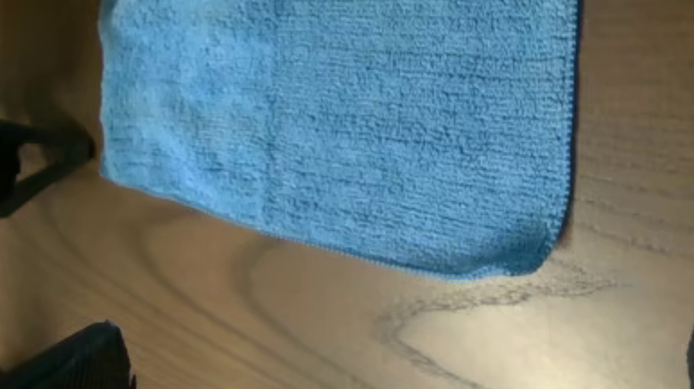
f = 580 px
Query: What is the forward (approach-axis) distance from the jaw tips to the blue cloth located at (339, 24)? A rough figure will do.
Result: about 19 cm
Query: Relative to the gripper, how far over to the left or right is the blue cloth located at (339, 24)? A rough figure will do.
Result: 3 cm left
